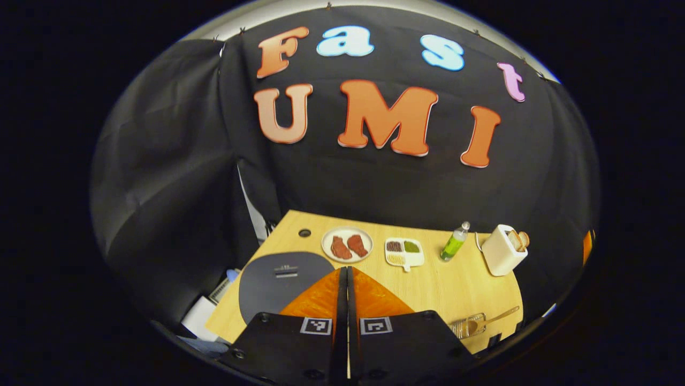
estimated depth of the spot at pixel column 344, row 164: 733mm.
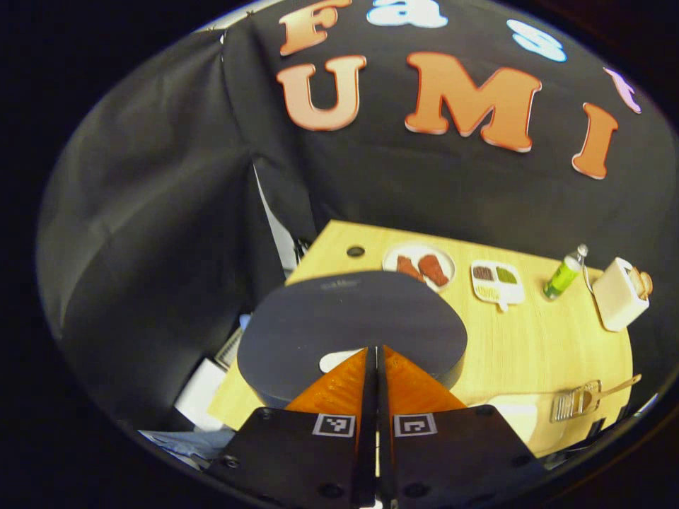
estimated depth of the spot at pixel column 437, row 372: 120mm.
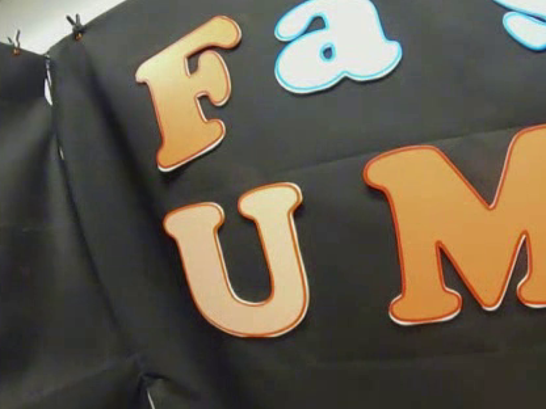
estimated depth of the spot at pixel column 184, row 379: 942mm.
